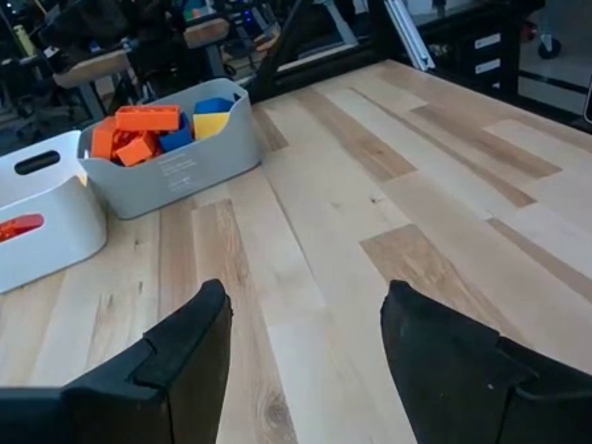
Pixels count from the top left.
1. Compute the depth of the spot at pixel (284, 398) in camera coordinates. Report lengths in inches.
approximately 9.4 inches
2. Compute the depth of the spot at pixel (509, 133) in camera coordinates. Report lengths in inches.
approximately 16.8 inches
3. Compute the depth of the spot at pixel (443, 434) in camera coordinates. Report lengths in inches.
approximately 3.0 inches
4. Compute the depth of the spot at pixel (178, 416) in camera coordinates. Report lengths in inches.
approximately 2.4 inches
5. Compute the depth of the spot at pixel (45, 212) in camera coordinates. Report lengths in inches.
approximately 14.7 inches
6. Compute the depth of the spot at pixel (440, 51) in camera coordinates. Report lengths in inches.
approximately 30.5 inches
